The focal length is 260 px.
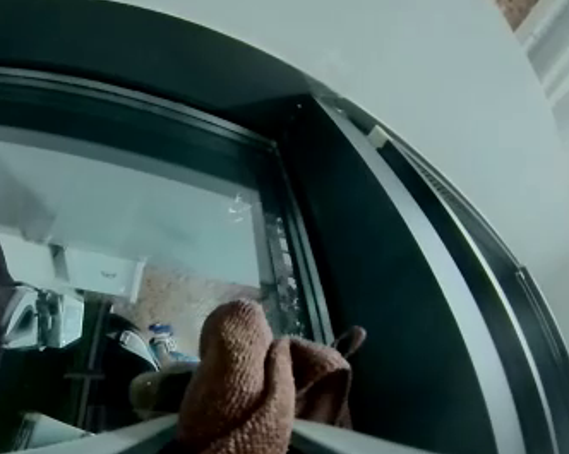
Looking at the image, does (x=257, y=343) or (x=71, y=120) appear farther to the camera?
(x=71, y=120)

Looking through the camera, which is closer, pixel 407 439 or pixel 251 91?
pixel 407 439

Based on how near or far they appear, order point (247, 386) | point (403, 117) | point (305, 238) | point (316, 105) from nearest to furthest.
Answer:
point (247, 386) → point (305, 238) → point (316, 105) → point (403, 117)

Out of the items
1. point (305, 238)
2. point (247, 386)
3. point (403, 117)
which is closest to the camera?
point (247, 386)

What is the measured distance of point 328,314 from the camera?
0.639 feet

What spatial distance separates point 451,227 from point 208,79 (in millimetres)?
314

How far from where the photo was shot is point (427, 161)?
1.564 feet

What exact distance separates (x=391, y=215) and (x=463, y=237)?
0.092m

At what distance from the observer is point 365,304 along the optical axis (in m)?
0.174

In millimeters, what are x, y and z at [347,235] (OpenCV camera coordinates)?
(50, 6, 213)

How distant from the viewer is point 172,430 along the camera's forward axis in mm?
67

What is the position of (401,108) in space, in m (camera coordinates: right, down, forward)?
(0.195, -0.197, 0.422)

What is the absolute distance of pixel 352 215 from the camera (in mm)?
216

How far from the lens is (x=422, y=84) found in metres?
0.402

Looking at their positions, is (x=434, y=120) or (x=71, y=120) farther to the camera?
(x=434, y=120)

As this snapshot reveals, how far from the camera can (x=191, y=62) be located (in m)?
0.290

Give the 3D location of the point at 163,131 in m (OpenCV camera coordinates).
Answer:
(-0.161, -0.140, 0.335)

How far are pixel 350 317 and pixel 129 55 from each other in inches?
14.55

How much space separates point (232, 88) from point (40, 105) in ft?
0.874

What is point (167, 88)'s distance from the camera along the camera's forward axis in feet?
0.988

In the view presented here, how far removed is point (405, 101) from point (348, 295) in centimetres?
37.4

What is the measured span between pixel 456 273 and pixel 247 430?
18.1 centimetres

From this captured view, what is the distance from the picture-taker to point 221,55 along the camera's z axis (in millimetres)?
294
